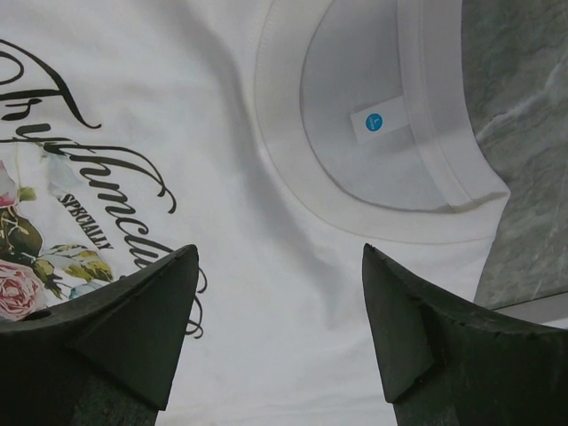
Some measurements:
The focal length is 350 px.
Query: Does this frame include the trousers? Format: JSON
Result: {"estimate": false}
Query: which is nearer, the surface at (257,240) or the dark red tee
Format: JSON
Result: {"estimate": null}
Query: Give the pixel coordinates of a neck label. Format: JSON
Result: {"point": [377, 122]}
